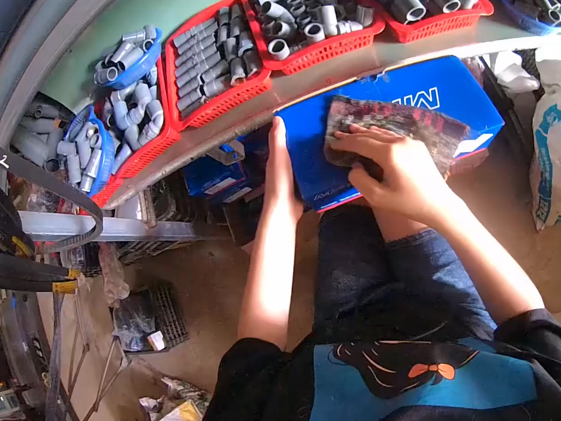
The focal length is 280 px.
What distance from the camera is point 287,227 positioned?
35.9 cm

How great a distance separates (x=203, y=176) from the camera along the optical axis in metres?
0.740

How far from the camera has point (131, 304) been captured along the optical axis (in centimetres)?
115.3

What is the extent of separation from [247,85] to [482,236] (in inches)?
16.12

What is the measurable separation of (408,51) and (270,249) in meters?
0.420

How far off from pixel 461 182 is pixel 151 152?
1.047 meters

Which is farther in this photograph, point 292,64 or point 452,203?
point 292,64

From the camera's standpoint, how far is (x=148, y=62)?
0.486 meters

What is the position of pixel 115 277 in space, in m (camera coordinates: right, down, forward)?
(-0.782, 0.289, 1.114)

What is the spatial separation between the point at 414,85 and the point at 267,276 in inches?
12.86

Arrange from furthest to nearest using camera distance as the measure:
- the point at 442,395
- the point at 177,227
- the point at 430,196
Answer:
the point at 177,227
the point at 430,196
the point at 442,395

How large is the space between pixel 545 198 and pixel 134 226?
1254 mm

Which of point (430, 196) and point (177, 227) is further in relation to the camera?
point (177, 227)

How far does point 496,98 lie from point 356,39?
735 millimetres

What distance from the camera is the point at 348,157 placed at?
1.024 ft

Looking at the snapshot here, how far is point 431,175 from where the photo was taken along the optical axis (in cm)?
26.0

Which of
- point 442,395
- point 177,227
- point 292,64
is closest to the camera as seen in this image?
point 442,395

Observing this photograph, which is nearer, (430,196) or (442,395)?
(442,395)

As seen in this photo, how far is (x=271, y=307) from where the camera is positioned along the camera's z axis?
0.371m

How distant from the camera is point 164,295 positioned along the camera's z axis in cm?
121.7

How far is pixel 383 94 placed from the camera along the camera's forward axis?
13.31 inches

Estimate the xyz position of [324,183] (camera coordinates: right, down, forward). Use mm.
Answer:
(54, -34, 346)

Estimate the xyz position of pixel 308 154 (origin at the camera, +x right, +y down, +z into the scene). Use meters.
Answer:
(0.034, -0.071, 0.351)
